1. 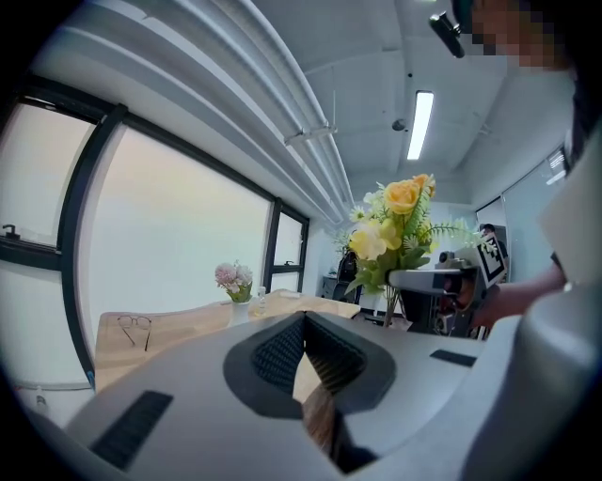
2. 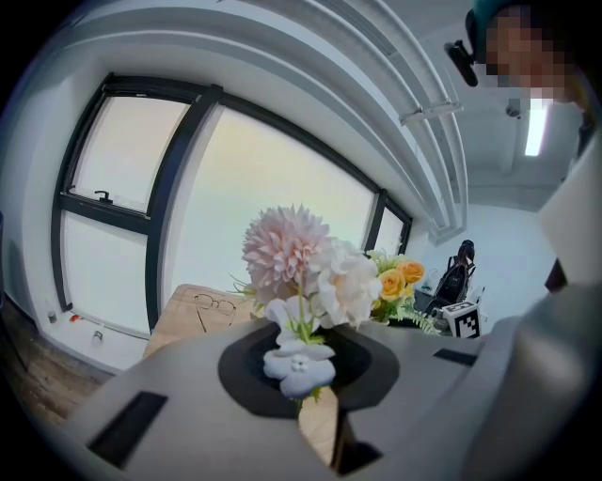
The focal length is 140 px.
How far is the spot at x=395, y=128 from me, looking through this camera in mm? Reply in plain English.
769 millimeters or so.

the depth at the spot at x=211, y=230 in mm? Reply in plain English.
Depth: 772 millimeters.

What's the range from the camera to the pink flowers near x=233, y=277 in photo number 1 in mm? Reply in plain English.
Maybe 367 millimeters.

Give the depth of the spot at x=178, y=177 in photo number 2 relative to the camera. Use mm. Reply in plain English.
The camera is 590 millimeters from the spot at x=178, y=177 in photo number 2.

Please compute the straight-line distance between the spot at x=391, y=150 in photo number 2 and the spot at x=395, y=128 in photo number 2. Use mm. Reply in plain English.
I'd say 215 millimeters.

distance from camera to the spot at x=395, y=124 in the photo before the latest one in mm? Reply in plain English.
Depth: 1425 millimeters.

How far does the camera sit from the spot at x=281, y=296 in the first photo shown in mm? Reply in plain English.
1146 millimeters.

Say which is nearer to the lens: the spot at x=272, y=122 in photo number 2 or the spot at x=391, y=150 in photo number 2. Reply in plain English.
The spot at x=272, y=122 in photo number 2 is in front.

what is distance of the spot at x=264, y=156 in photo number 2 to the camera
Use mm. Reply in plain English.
I'd say 840 millimeters.

